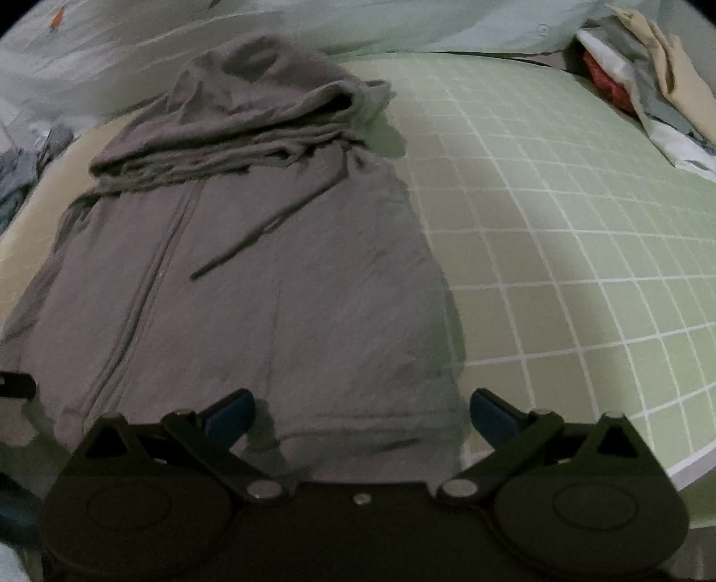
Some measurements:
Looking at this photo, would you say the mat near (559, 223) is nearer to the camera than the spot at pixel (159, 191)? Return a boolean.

True

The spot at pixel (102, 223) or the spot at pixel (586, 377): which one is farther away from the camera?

The spot at pixel (102, 223)

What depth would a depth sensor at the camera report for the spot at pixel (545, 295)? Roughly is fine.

Approximately 19 cm

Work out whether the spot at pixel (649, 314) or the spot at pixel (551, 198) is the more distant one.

The spot at pixel (551, 198)

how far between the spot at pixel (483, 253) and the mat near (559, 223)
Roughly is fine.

Approximately 8 cm

